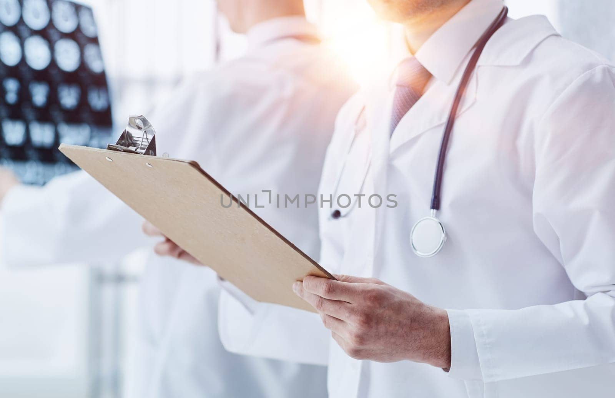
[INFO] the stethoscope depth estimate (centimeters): 98.6
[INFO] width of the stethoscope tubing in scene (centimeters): 0.8
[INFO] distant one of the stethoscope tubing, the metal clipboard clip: stethoscope tubing
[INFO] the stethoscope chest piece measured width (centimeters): 4.3
